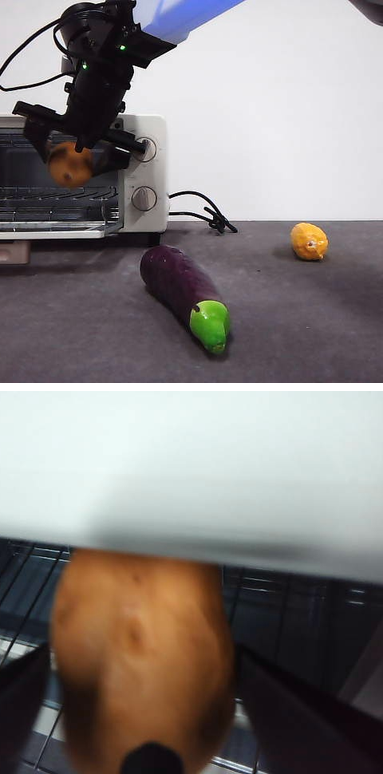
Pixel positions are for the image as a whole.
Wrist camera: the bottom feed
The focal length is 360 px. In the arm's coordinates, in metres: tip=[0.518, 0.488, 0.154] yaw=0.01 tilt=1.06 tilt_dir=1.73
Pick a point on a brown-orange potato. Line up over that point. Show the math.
Brown-orange potato: pixel (141, 646)
Going straight down, the gripper lands at: (147, 650)
Gap right in the picture ≈ 0.007 m
Gap up in the picture ≈ -0.016 m
Picture right, in the arm's axes = (cos(yaw), sin(yaw)) = (cos(0.01), sin(0.01)) = (1.000, 0.010)
Picture up, in the arm's axes = (-sin(yaw), cos(yaw)) = (-0.010, 1.000)
Move = gap right × picture right + gap up × picture up = 0.007 × (1.000, 0.010) + (-0.016) × (-0.010, 1.000) = (0.007, -0.016) m
New position = tip + move = (0.518, 0.488) + (0.007, -0.016) = (0.525, 0.472) m
Length of the move = √(0.007² + (-0.016)²) = 0.017 m
Lined up before the move (within 0.02 m)? 0.017 < 0.02, so yes
